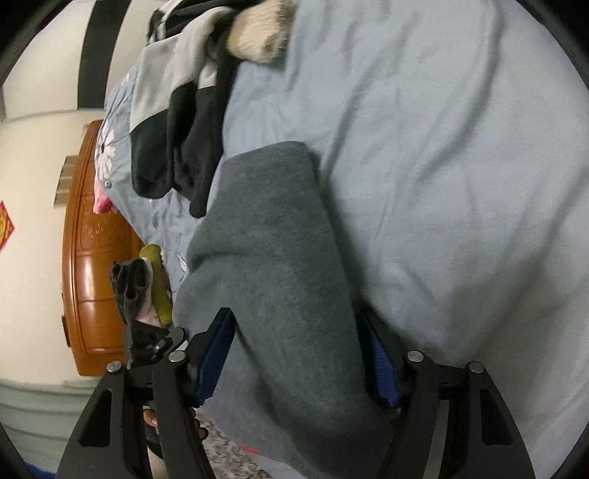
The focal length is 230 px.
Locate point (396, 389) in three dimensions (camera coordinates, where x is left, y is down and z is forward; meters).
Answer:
(-0.036, 0.047, 0.062)

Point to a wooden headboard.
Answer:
(88,258)

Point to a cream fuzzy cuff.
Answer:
(260, 34)

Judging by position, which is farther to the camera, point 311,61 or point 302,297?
point 311,61

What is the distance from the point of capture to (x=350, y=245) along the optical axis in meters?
0.126

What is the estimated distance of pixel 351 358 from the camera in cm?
8.9

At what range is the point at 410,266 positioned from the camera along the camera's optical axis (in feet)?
0.323

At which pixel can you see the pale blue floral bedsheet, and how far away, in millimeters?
[460, 148], 71 millimeters

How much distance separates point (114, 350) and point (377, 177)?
1.416m

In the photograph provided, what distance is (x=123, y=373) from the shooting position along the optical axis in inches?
2.42

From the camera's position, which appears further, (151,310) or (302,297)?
(151,310)

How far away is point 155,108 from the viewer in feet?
0.800

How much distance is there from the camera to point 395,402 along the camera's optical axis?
6.0 centimetres

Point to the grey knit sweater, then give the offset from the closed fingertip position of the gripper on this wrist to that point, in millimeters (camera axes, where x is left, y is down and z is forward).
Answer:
(279,280), offset (7, -25, -30)

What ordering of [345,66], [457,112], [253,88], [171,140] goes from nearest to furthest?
[457,112]
[345,66]
[253,88]
[171,140]

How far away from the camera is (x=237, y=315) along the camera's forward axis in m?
0.115

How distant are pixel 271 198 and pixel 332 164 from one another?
0.048 meters

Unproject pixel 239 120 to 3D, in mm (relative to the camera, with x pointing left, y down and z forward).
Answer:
(55, -137, 201)

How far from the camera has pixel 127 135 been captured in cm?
53.1

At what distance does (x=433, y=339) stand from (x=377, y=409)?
43 millimetres

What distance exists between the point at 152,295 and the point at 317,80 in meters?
0.615
